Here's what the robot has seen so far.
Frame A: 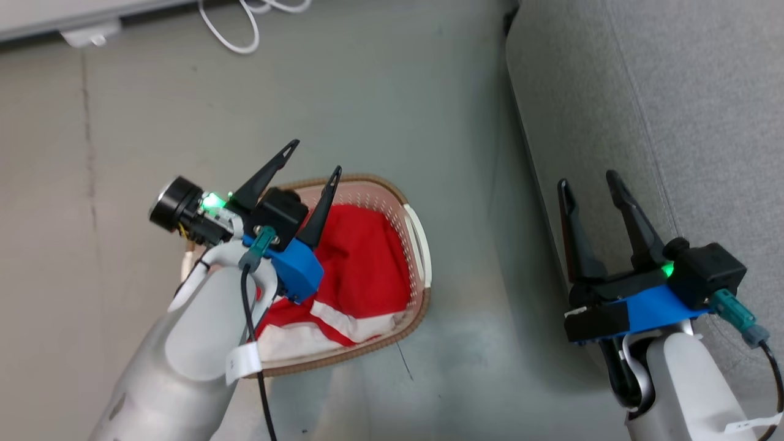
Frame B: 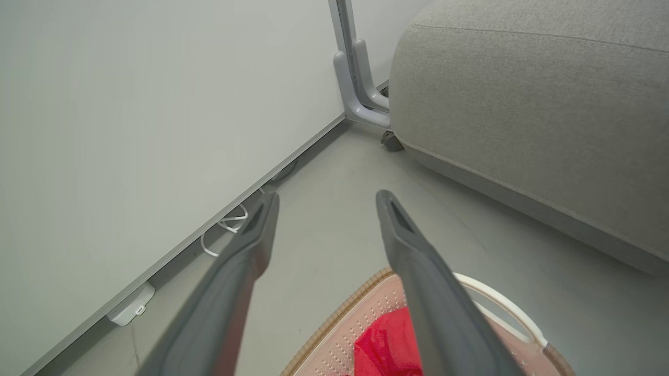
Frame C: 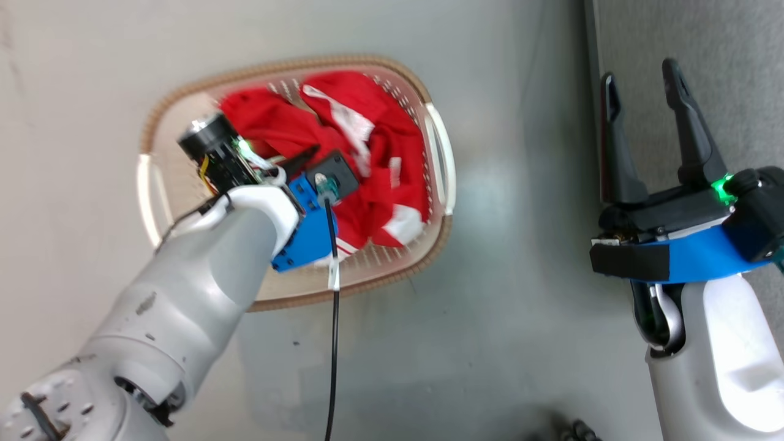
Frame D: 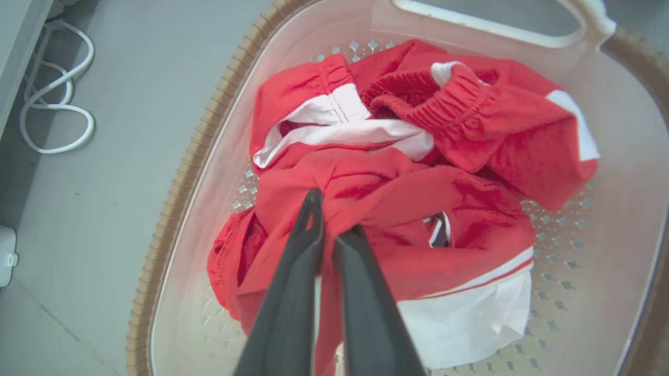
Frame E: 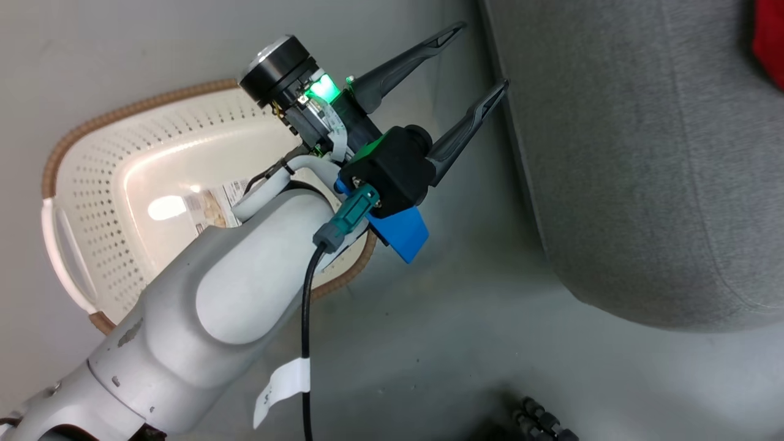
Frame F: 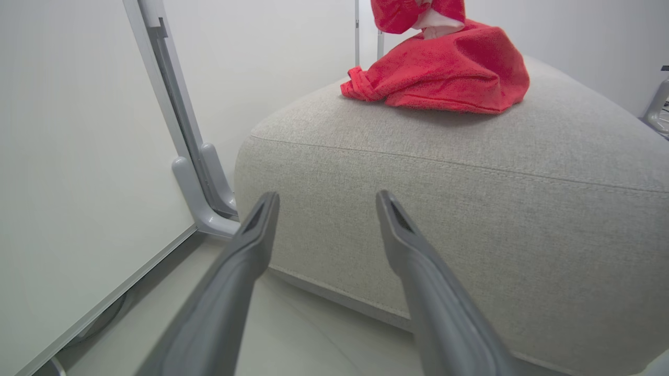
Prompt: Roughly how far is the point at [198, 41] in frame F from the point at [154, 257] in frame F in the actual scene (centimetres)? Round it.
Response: 46 centimetres

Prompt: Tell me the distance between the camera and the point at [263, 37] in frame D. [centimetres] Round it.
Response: 14 centimetres

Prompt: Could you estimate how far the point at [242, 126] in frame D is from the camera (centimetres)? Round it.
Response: 16 centimetres

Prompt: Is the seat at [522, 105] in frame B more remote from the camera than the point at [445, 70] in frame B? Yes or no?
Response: no

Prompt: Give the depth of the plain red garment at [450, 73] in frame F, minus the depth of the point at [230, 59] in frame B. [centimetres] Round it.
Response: -21 centimetres

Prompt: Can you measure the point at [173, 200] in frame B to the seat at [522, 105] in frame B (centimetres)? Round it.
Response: 59 centimetres

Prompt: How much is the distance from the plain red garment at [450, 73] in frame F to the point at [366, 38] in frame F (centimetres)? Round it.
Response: 124 centimetres

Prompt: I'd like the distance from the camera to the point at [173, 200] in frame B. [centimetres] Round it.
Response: 49 centimetres

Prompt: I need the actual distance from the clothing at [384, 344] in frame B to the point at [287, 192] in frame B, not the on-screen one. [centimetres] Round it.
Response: 44 centimetres

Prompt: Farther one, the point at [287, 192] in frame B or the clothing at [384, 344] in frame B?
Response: the point at [287, 192] in frame B

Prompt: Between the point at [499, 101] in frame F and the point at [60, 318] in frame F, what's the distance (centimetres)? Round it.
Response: 68 centimetres

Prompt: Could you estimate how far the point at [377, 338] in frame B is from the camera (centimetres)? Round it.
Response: 34 centimetres

